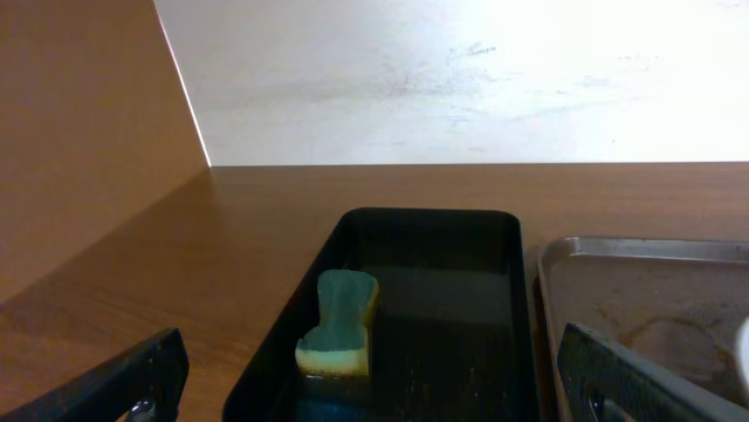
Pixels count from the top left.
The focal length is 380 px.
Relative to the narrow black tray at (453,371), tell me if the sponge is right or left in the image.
left
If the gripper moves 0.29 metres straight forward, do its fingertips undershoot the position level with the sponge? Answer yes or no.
no
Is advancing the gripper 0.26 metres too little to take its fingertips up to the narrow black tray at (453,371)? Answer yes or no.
no
